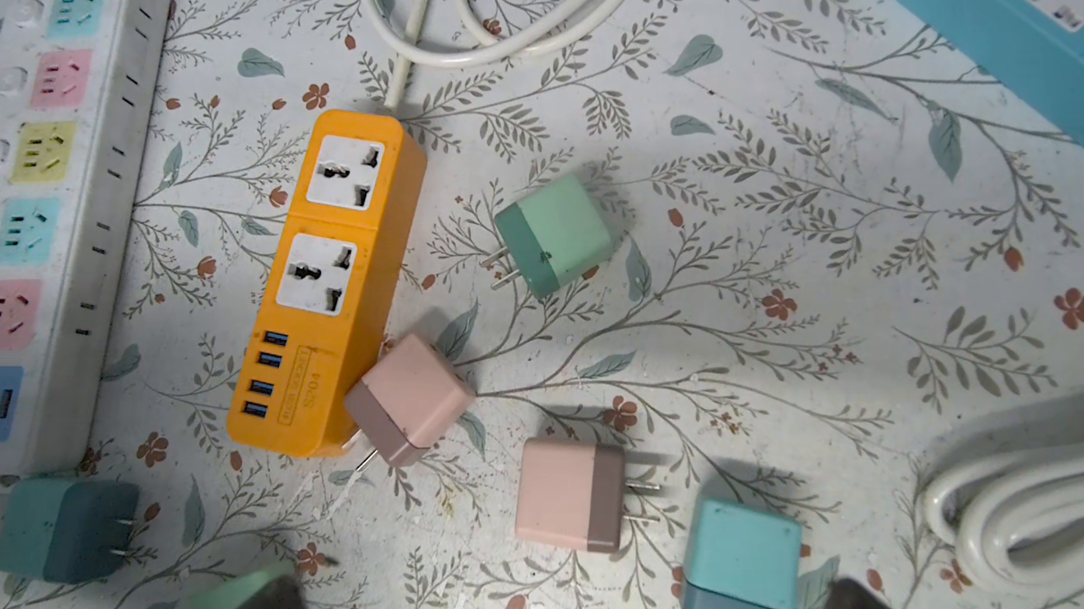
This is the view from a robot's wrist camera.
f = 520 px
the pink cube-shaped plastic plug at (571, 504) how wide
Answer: Roughly 4.5 centimeters.
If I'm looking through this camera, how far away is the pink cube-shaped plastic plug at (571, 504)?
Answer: Roughly 22.0 centimeters.
